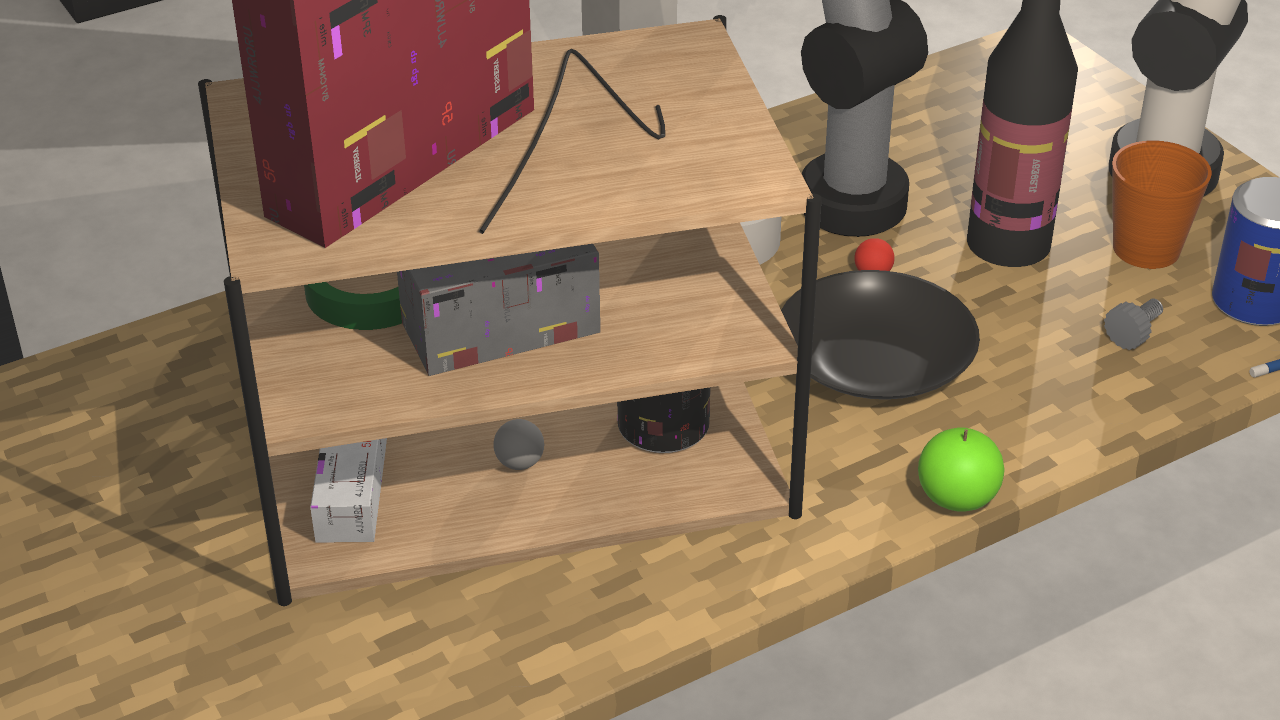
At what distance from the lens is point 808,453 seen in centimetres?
164.4

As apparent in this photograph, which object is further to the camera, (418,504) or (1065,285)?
(1065,285)

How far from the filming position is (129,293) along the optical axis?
2842mm

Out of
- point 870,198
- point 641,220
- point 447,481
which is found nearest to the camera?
point 641,220

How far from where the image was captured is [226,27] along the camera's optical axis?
339.7 centimetres

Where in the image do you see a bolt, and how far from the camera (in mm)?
[1131, 323], 1723 mm

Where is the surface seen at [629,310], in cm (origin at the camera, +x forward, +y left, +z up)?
(153.7, 0.8, 3.7)

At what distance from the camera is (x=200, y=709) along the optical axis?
4.728 ft

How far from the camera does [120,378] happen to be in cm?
172.1

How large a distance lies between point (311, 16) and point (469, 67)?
17.0cm

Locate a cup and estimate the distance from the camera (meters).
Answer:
(1155, 200), 1.772 meters

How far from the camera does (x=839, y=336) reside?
1.753 m

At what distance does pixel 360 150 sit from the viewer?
134.6 centimetres

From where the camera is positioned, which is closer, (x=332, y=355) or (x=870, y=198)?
(x=332, y=355)

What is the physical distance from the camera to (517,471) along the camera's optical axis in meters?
1.612

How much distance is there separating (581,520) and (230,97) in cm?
41.1

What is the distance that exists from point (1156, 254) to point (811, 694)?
70.4 centimetres

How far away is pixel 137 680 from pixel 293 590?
129 mm

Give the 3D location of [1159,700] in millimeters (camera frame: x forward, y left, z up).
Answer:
(2265, -574, -376)
